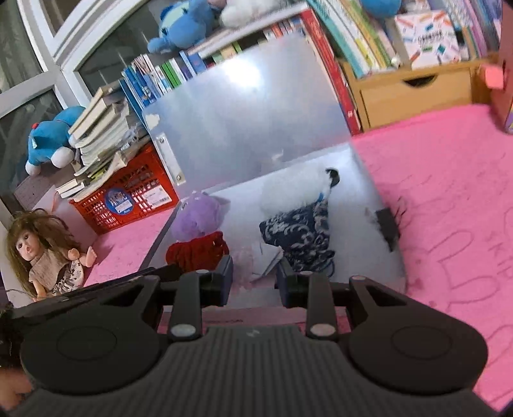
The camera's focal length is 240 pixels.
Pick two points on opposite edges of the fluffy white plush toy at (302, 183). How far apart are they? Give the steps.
Actual size ≈ 9.5 cm
Opposite edges: (260, 199), (329, 174)
Apparent size = sqrt((329 - 260)^2 + (199 - 174)^2) = 73 px
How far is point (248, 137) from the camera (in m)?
0.388
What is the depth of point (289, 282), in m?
0.096
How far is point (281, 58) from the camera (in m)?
0.336
